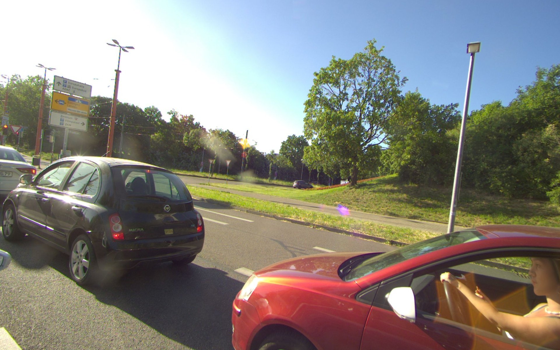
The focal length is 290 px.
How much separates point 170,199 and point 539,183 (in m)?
19.8

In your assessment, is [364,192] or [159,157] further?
[159,157]

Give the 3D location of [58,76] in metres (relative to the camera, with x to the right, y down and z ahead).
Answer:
(-15.06, -6.88, 19.43)

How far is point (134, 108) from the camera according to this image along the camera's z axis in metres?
66.6

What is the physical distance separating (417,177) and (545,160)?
690 centimetres

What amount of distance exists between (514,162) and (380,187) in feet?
27.6

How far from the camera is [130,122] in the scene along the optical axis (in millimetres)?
62620

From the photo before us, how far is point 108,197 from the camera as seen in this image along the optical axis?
352 centimetres

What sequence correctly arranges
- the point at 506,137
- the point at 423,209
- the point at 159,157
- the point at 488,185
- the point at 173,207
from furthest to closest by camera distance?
the point at 159,157 → the point at 506,137 → the point at 488,185 → the point at 423,209 → the point at 173,207

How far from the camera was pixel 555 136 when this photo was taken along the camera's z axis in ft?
53.8

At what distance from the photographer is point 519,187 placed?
16.5 metres

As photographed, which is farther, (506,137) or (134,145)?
(134,145)

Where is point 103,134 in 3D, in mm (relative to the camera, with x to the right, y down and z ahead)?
(-38404, -10025, 62005)

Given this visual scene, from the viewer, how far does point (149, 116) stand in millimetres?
70858

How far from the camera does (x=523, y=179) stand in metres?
16.7

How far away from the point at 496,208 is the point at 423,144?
5.84 metres

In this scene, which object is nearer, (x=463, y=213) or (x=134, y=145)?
(x=463, y=213)

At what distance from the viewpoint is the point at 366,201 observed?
1991 centimetres

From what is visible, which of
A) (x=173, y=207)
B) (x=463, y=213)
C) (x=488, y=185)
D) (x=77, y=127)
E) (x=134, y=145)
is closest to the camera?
(x=173, y=207)

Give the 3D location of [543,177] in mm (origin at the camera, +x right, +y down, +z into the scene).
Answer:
(14458, -287, 15886)

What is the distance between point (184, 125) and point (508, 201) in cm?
7037

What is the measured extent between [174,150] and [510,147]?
67.1 m

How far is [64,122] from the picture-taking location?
19916 mm
